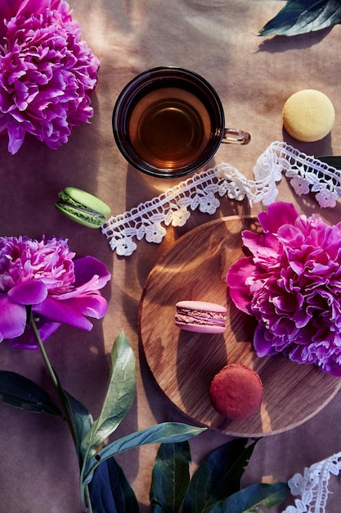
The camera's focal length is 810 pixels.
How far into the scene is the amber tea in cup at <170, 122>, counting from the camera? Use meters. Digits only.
0.68

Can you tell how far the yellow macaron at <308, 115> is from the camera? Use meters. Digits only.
0.68

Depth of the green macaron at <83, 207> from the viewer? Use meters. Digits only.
0.67

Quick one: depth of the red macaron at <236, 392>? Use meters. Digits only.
0.66

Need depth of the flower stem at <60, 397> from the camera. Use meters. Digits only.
0.67

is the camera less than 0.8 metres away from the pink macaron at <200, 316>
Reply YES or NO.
YES.

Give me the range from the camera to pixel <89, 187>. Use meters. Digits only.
0.70

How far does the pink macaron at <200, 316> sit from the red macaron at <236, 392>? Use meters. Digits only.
0.07

